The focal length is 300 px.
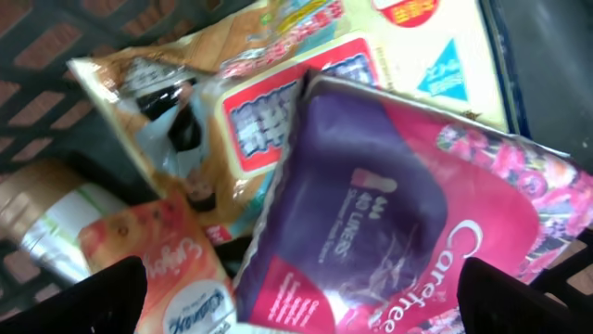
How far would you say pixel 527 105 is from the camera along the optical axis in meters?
0.188

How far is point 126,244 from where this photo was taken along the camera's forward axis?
0.476ft

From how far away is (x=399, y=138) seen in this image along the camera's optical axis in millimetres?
105

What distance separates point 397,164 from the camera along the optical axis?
0.351 feet

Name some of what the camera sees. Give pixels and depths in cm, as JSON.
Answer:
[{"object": "orange packet", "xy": [171, 264], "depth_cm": 15.1}]

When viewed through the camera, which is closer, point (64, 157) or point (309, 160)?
point (309, 160)

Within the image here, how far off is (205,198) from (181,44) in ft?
0.274

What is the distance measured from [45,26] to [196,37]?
0.208 ft

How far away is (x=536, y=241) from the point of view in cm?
11.8

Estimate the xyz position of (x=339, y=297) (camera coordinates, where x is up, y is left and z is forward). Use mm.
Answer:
(-58, -19, 134)

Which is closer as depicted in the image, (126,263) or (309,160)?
(126,263)

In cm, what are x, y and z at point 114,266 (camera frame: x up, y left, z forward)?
(-2.7, 5.0, 8.2)

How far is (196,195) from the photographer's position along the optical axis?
17.2 cm

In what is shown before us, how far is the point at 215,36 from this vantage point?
0.159m

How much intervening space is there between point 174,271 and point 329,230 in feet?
0.278

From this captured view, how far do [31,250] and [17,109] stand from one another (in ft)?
0.255

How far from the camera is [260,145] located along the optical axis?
16.4cm
